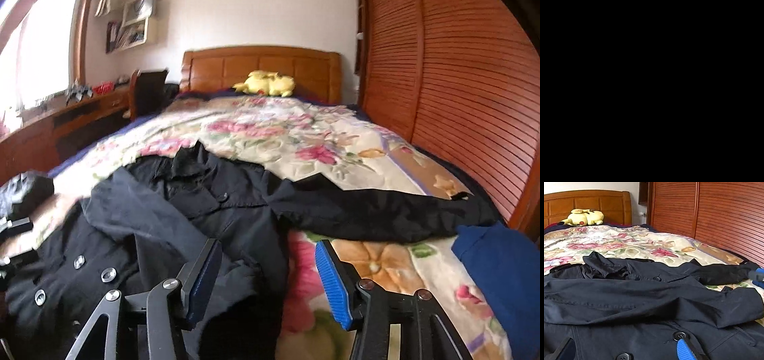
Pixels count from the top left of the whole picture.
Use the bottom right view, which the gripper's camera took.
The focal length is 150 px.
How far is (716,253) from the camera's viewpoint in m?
0.785

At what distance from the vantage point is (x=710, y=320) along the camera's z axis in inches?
9.87

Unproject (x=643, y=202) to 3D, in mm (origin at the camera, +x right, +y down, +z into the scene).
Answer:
(-110, -967, 1940)

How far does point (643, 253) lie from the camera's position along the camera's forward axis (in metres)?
0.721

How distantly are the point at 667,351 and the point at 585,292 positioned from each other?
212 millimetres

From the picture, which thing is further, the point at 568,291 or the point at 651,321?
the point at 568,291

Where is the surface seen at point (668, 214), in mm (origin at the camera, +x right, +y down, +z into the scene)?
(161, -589, 1471)

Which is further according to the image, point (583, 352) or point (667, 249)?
point (667, 249)

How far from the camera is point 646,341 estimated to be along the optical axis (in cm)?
20.1

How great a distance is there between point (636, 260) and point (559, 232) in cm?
107.8

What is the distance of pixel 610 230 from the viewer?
1367 mm

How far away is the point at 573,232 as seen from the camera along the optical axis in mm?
1219

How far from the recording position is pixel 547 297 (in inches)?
9.93

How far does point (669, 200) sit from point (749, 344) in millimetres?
1466

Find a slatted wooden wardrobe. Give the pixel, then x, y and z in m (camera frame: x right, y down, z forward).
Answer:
(727, 199), at (0.536, -0.529, 0.894)

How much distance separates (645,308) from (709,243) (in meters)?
1.012

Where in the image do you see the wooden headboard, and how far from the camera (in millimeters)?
(574,204), 1457 millimeters

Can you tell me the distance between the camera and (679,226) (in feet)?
4.471

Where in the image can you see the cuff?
(749,308)

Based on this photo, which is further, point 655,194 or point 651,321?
point 655,194

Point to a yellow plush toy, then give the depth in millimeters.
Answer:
[583,217], 1376 millimeters

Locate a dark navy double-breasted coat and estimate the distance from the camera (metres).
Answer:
(630, 298), 0.306 metres
